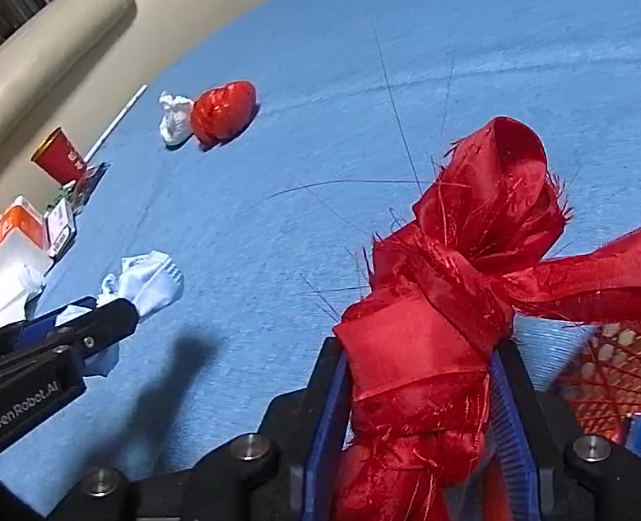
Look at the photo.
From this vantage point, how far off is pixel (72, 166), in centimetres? 70.0 centimetres.
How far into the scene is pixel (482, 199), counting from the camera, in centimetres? 11.7 centimetres.
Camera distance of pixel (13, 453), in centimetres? 37.5 centimetres.
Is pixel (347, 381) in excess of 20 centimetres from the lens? No.
